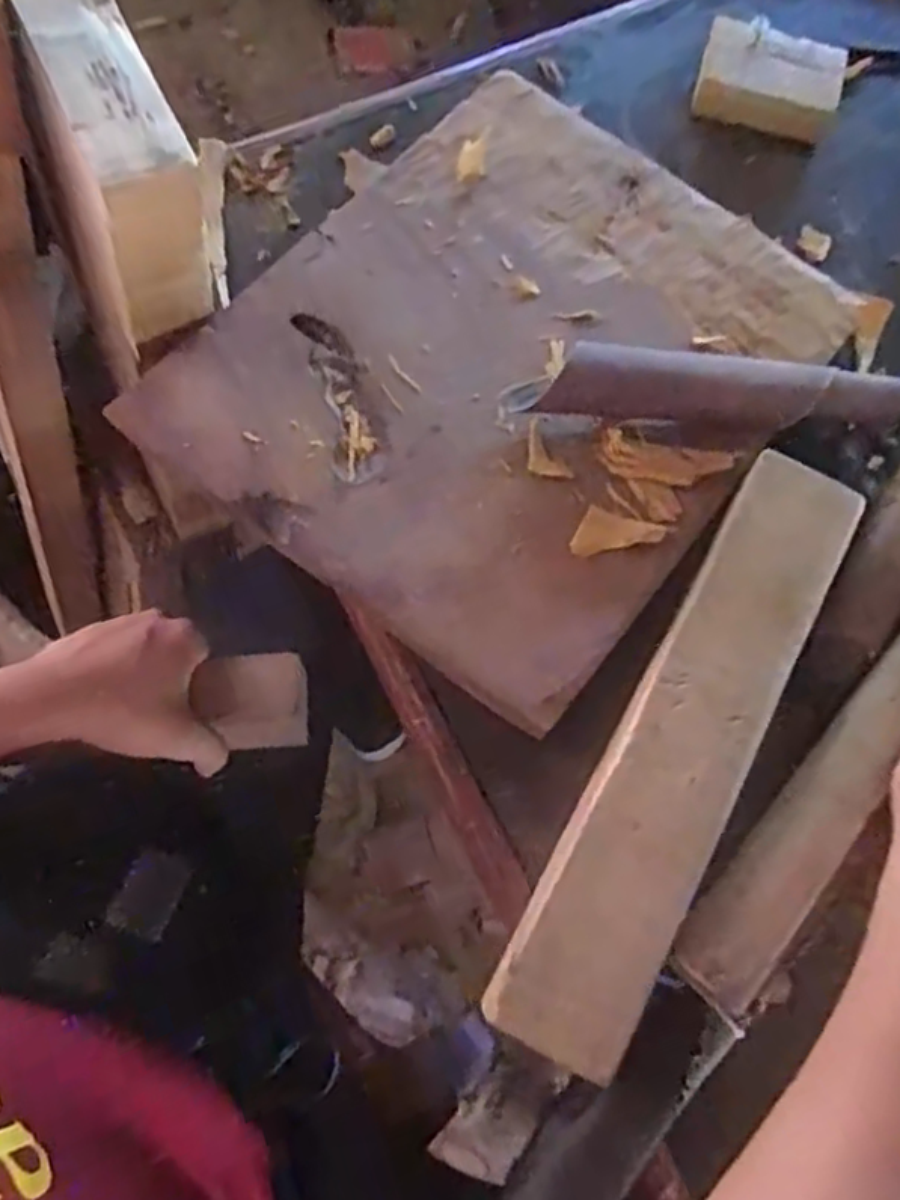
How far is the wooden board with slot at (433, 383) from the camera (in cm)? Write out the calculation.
Edges: (640, 151), (320, 580)
Physical size ~ 23.6 cm
Size in pixels = sqrt((640 - 320)**2 + (580 - 151)**2) = 535 px
Focal length ~ 900 px
Depth = focal length * physical size / size in pixels = 900 * 23.6 / 535 = 39.7 cm
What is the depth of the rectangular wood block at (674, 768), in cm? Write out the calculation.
Edges: (818, 472), (538, 1052)
Physical size ~ 23.9 cm
Size in pixels = sqrt((818 - 538)**2 + (1052 - 472)**2) = 644 px
Depth = focal length * physical size / size in pixels = 900 * 23.9 / 644 = 33.4 cm
